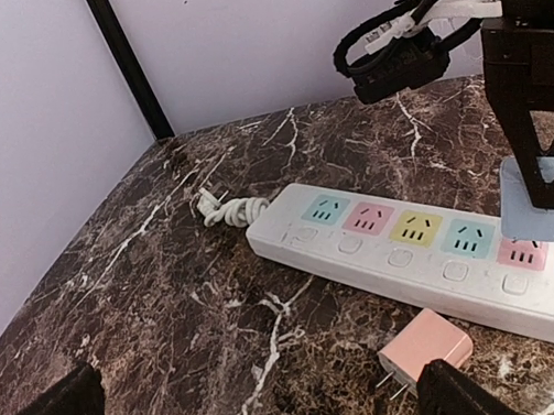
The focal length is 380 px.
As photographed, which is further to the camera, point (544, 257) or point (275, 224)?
point (275, 224)

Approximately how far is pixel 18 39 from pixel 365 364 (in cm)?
64.3

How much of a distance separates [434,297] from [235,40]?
0.571 meters

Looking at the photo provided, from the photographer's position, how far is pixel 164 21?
63.9cm

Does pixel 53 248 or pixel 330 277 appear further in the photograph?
pixel 53 248

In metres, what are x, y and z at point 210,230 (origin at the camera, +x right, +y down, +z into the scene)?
(-0.073, 0.026, 0.415)

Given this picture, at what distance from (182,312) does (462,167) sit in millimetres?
305

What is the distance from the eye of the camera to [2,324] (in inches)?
16.40

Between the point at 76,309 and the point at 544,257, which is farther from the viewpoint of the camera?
the point at 76,309

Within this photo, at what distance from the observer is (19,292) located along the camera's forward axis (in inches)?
17.73

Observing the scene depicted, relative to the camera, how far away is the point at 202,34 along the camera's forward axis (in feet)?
2.107

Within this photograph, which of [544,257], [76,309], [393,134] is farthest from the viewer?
[393,134]

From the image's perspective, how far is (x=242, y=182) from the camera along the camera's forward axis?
0.474 meters

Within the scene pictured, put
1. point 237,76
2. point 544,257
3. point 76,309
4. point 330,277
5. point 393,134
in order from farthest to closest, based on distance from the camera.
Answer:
1. point 237,76
2. point 393,134
3. point 76,309
4. point 330,277
5. point 544,257

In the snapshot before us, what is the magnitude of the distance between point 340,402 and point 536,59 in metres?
0.214

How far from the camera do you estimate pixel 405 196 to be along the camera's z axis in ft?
1.144

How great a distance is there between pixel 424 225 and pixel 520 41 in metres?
0.180

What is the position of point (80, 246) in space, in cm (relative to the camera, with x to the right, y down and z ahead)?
(-28.1, 5.8, 49.2)

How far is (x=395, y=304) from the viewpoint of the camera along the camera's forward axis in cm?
26.2

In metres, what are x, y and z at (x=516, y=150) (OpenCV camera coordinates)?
(0.110, -0.025, 0.149)

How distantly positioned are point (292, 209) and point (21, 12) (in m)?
0.553

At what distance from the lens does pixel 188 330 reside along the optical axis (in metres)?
0.308

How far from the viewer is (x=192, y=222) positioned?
440 mm
